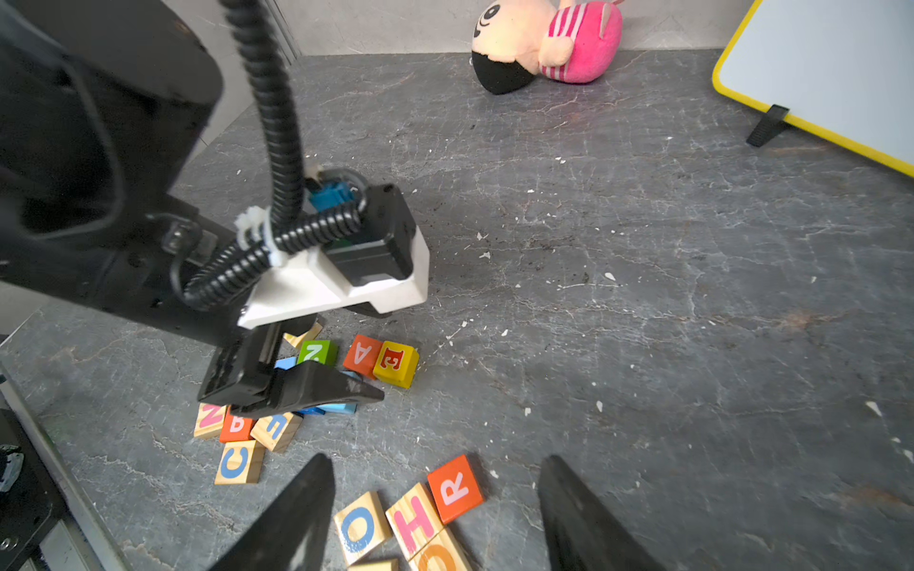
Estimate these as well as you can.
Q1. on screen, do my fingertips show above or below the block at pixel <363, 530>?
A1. The fingertips appear above the block at pixel <363, 530> in the picture.

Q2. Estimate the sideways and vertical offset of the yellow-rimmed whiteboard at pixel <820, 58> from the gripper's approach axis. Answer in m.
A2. The alignment correction needed for the yellow-rimmed whiteboard at pixel <820, 58> in the end effector's frame is 0.310 m to the right and 0.126 m up.

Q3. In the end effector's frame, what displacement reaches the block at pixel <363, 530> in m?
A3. The block at pixel <363, 530> is 0.053 m to the left, 0.146 m down and 0.061 m forward.

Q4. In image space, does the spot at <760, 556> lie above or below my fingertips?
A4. The spot at <760, 556> appears below the fingertips in the photo.

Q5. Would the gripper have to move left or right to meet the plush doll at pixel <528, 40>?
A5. Confirmed: right.

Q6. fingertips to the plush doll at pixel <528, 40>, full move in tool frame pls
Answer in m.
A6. In gripper coordinates, the offset from the fingertips to the plush doll at pixel <528, 40> is 0.101 m to the right, 0.162 m up and 0.400 m forward.

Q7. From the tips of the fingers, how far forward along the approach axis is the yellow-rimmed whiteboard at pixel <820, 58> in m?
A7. Still 0.253 m.

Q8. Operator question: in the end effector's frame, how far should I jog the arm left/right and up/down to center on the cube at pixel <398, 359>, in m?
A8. The alignment correction needed for the cube at pixel <398, 359> in the gripper's frame is 0.037 m to the left and 0.083 m down.

